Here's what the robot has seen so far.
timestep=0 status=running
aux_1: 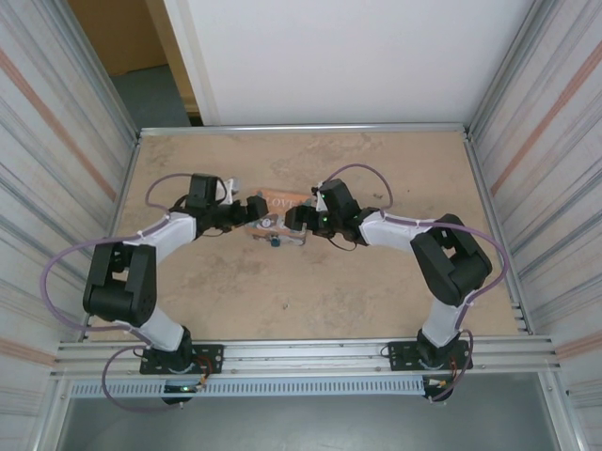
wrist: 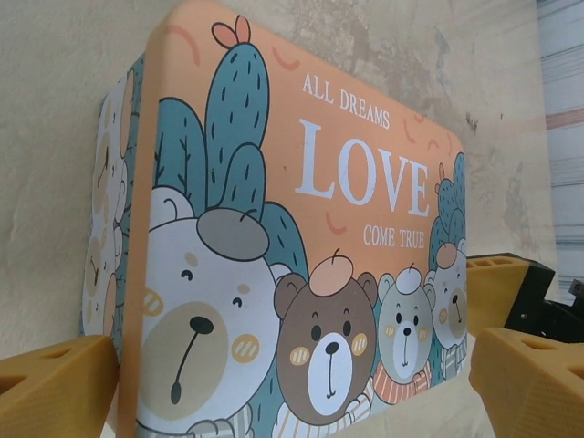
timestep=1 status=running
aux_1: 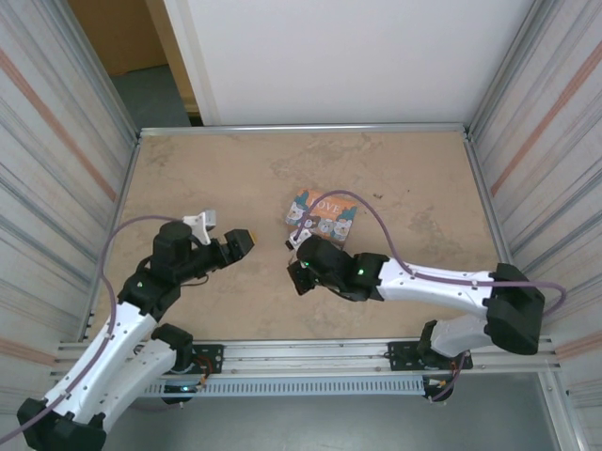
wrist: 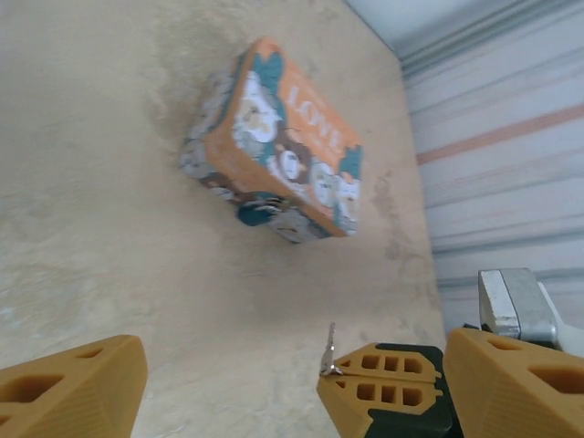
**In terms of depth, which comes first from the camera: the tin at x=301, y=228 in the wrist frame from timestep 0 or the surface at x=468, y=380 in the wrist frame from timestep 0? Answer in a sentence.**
Out of the tin at x=301, y=228 in the wrist frame from timestep 0 and the surface at x=468, y=380 in the wrist frame from timestep 0, closest to the camera is the tin at x=301, y=228 in the wrist frame from timestep 0.

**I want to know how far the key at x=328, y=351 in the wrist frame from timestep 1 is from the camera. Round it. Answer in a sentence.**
Along the camera's viewing axis, the key at x=328, y=351 in the wrist frame from timestep 1 is 21 centimeters out.

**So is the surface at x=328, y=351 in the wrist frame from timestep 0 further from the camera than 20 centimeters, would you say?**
no

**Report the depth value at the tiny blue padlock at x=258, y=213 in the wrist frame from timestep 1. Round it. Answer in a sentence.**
The tiny blue padlock at x=258, y=213 in the wrist frame from timestep 1 appears at a camera distance of 34 centimeters.

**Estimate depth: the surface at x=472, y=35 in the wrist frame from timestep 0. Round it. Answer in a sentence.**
The camera is separated from the surface at x=472, y=35 in the wrist frame from timestep 0 by 41 centimeters.

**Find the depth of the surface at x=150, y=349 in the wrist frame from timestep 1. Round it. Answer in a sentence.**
The distance from the camera to the surface at x=150, y=349 in the wrist frame from timestep 1 is 25 centimeters.

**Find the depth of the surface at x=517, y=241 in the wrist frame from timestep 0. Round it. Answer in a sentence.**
From the lens, the surface at x=517, y=241 in the wrist frame from timestep 0 is about 47 centimeters away.

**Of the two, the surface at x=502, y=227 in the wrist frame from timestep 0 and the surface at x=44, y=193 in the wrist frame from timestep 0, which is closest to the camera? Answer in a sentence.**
The nearer to the camera, of the surface at x=502, y=227 in the wrist frame from timestep 0 and the surface at x=44, y=193 in the wrist frame from timestep 0, is the surface at x=44, y=193 in the wrist frame from timestep 0.

